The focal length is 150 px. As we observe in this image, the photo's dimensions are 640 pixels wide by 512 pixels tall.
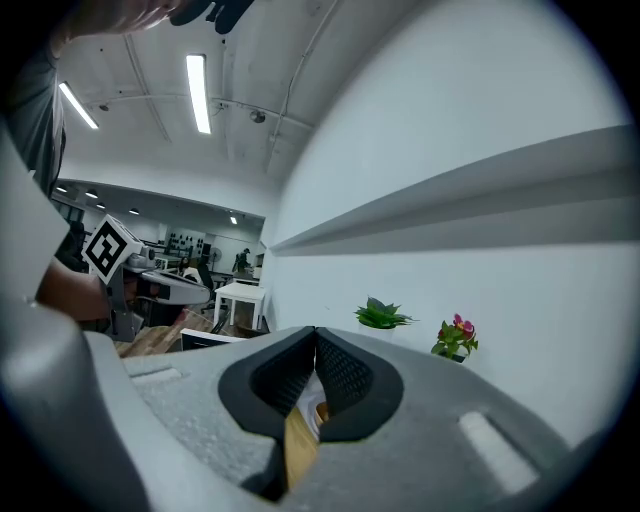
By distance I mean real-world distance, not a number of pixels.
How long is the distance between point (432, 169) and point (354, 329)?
2.293 ft

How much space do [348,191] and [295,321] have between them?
122.0 centimetres

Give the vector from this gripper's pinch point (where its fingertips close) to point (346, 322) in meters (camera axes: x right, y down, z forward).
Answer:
(0.153, 0.298, 0.633)

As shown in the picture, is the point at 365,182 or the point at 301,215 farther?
the point at 301,215

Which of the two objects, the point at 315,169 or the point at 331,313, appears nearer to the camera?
the point at 331,313

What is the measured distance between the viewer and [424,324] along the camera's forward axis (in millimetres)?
397

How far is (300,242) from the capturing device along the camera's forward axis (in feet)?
5.27

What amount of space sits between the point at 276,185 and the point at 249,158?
805mm

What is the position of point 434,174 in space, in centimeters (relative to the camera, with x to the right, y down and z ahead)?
(28.5, -19.7, 29.3)

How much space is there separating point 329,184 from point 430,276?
2.365ft

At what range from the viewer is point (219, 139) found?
2.11 meters

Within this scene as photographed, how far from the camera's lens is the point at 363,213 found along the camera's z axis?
618 millimetres

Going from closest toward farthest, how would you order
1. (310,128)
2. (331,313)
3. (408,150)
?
(408,150), (331,313), (310,128)

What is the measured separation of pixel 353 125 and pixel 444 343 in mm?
1054

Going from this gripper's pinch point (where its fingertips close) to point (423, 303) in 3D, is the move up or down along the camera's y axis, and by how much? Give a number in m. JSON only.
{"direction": "down", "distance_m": 0.104}

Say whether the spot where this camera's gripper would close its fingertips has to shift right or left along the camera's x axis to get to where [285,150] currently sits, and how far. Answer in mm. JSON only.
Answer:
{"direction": "left", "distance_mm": 539}

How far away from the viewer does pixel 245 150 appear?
94.99 inches

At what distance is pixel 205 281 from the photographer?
2563 millimetres

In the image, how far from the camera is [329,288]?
0.95 metres

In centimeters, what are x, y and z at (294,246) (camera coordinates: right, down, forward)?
(-28.9, -10.0, 181.6)

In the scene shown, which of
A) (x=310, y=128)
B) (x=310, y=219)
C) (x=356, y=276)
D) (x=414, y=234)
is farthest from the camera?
(x=310, y=128)

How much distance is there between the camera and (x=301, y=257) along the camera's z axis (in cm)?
152.0

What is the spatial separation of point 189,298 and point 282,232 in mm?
1770

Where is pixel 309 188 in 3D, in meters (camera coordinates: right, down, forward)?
(-0.074, -0.556, 1.210)

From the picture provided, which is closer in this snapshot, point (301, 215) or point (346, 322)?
point (346, 322)

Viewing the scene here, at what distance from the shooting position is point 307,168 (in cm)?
142.3

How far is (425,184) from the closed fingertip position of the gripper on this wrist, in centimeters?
44.3
